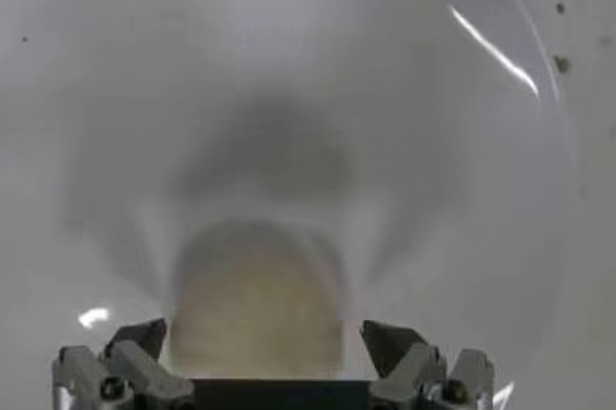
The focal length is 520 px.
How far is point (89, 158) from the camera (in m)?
0.238
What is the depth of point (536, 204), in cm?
24.9
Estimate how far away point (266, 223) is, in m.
0.247
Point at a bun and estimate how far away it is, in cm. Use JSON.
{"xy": [255, 298], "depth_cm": 24.3}
